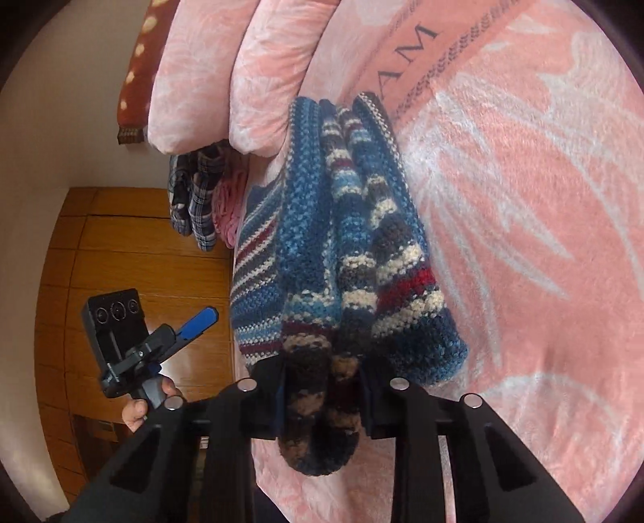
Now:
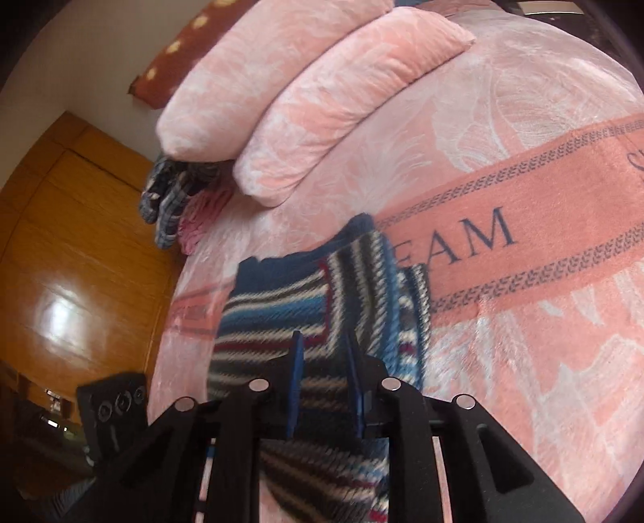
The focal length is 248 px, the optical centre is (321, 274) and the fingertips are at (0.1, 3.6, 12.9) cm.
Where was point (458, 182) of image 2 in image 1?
[383, 33]
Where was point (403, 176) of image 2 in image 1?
[348, 58]
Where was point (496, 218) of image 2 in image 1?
[418, 31]
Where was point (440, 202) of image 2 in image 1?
[376, 53]
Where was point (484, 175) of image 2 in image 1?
[400, 15]
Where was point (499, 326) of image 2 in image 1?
[457, 88]
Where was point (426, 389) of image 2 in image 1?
[419, 185]
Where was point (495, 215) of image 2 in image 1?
[417, 30]
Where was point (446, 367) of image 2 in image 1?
[429, 151]
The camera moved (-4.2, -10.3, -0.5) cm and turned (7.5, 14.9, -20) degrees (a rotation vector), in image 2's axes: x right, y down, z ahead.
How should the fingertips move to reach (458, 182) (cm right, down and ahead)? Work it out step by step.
Match in image 1: (383, 33)
Lens distortion: too large to triangulate
Estimated depth ≈ 21.1 cm
Right of the camera ≈ 13.8 cm
Down from the camera ≈ -9.3 cm
From the fingertips = (right, down, depth) - fingertips = (13.8, -9.3, 21.1) - (0.1, 3.6, 12.9) = (13.7, -12.9, 8.2) cm
Between the fingers? no
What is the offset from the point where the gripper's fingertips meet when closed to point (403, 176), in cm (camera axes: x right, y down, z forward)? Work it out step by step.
Match in image 1: (348, 58)
Lens distortion: too large to triangulate
Estimated depth ≈ 27.2 cm
Right of the camera ≈ 9.9 cm
Down from the camera ≈ -11.9 cm
From the fingertips = (right, down, depth) - fingertips = (9.9, -11.9, 27.2) - (0.1, 3.6, 12.9) = (9.8, -15.5, 14.3) cm
Between the fingers? no
